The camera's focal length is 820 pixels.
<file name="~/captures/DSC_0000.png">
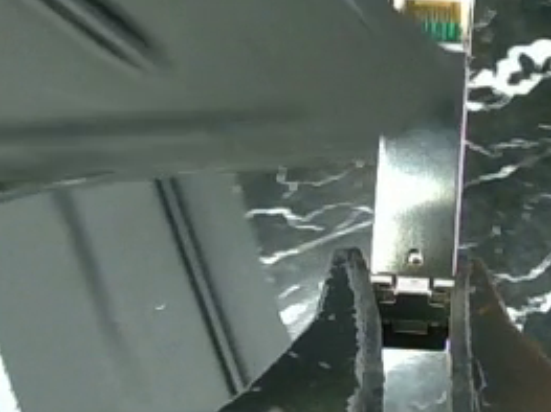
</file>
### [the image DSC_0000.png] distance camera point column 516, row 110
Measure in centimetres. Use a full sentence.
The distance from the camera to point column 516, row 110 comes out to 45.2 cm.

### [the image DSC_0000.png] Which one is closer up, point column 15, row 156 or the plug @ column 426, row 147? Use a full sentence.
Of point column 15, row 156 and the plug @ column 426, row 147, nearest the camera position is point column 15, row 156.

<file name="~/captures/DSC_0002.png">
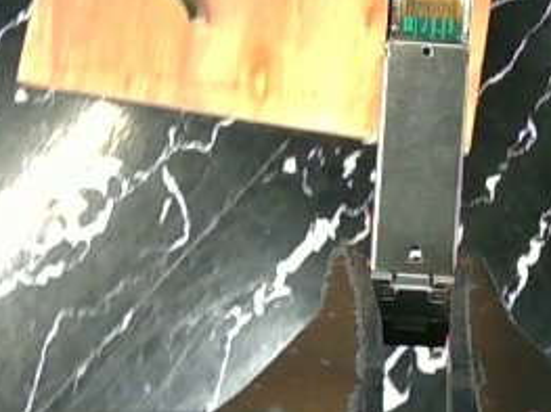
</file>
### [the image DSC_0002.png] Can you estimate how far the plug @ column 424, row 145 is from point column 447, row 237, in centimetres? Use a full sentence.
A straight line from point column 447, row 237 to the plug @ column 424, row 145 would be 1.5 cm long.

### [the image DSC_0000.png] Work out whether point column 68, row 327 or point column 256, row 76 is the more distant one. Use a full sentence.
Of point column 68, row 327 and point column 256, row 76, the one farther from the camera is point column 68, row 327.

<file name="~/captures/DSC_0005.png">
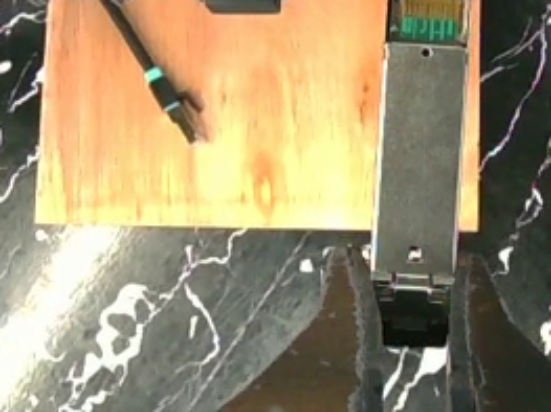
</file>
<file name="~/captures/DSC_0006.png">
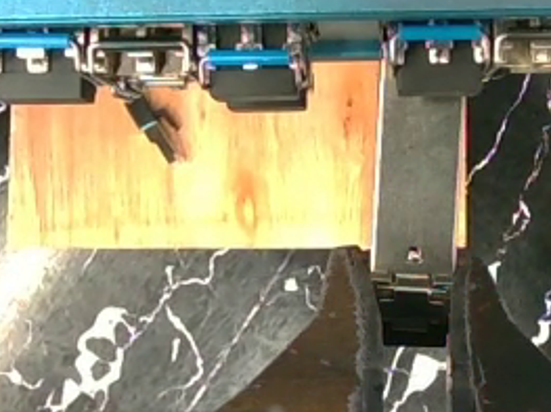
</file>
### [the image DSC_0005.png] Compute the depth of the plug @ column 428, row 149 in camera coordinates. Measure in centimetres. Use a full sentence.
The depth of the plug @ column 428, row 149 is 12.5 cm.

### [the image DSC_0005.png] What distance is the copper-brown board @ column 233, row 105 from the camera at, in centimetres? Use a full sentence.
The image puts the copper-brown board @ column 233, row 105 at a depth of 42.5 cm.

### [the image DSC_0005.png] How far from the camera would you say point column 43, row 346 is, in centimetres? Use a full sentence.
From where the picture was taken, point column 43, row 346 is about 44.7 cm away.

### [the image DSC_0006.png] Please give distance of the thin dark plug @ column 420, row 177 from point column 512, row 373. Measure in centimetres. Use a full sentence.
The direct distance between the thin dark plug @ column 420, row 177 and point column 512, row 373 works out to 4.3 cm.

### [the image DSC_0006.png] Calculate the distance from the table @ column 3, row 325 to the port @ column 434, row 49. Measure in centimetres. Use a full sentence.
Taking depth into account, the table @ column 3, row 325 and the port @ column 434, row 49 are 36.9 cm apart.

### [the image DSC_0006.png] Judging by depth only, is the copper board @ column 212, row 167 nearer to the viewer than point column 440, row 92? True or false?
False

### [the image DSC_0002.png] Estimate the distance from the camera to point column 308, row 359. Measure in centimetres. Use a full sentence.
From where the picture was taken, point column 308, row 359 is about 9.8 cm away.

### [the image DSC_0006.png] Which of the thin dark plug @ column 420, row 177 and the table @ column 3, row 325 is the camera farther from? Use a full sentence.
Checking the thin dark plug @ column 420, row 177 against the table @ column 3, row 325, the farther from the camera turns out to be the table.

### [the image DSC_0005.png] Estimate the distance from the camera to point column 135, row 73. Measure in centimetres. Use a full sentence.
The camera depth at point column 135, row 73 is 43.2 cm.

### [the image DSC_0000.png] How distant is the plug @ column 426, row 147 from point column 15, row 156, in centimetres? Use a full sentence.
Taking depth into account, point column 15, row 156 and the plug @ column 426, row 147 are 5.7 cm apart.

